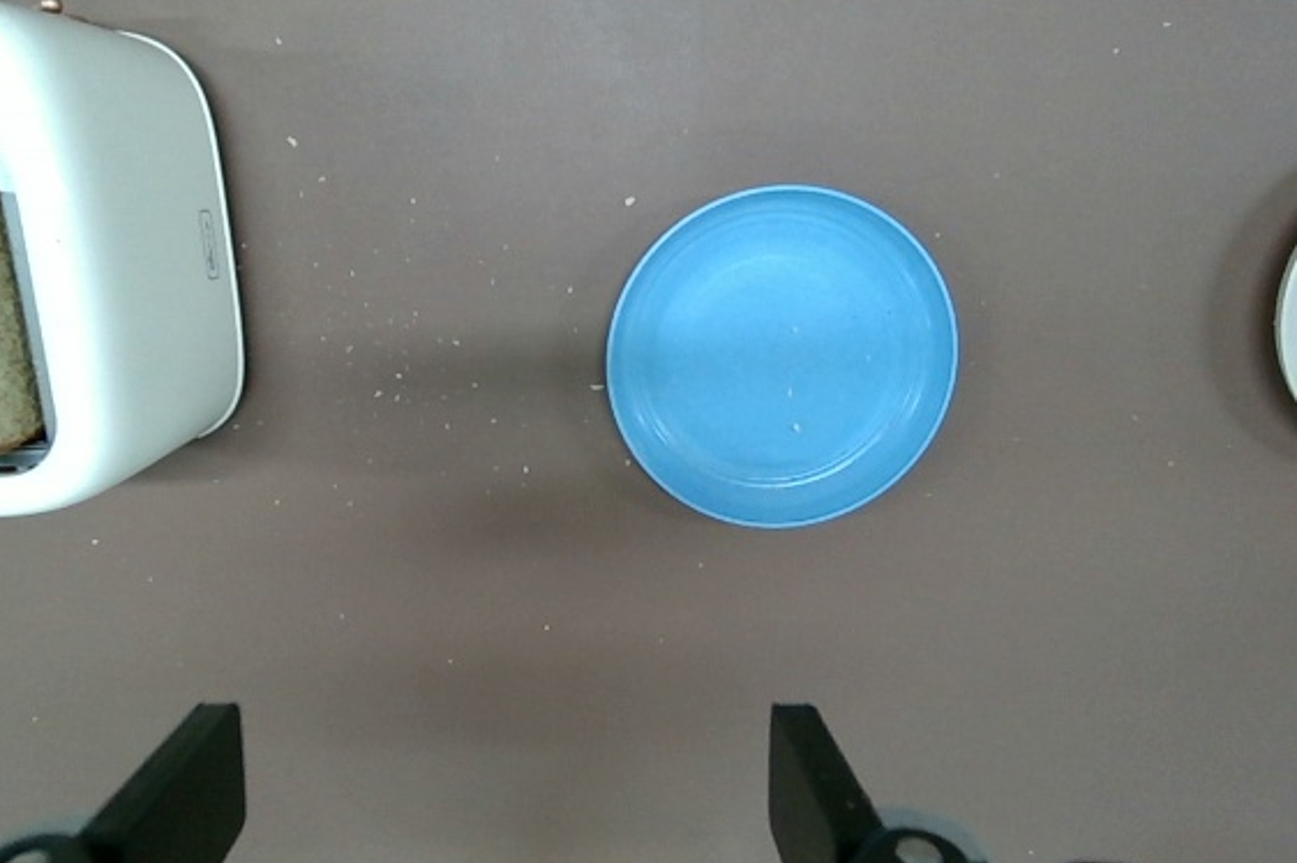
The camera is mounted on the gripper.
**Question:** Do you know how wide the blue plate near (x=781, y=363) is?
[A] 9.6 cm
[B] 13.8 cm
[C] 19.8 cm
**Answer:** [C]

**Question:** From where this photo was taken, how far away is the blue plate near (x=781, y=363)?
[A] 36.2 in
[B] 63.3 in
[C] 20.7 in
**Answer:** [C]

